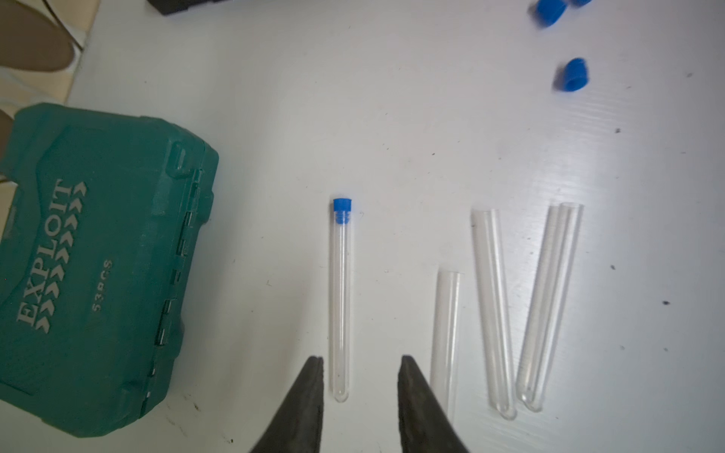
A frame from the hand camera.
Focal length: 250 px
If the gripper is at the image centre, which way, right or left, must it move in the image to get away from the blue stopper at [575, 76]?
left

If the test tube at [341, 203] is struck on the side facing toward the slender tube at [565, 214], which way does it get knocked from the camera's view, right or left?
left

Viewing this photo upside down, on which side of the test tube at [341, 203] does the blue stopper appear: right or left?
left

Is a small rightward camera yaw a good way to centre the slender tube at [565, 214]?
yes

